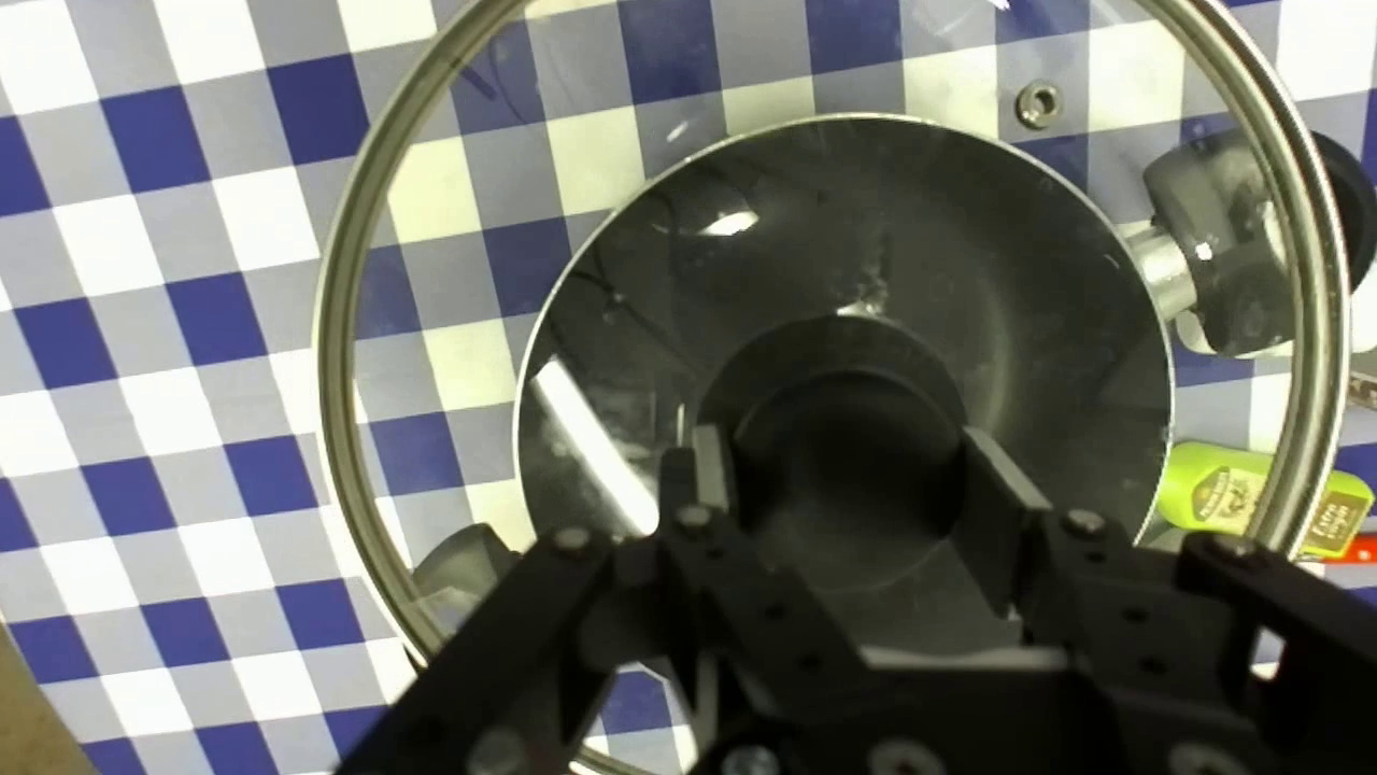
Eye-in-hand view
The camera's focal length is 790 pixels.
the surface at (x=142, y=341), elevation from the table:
0 mm
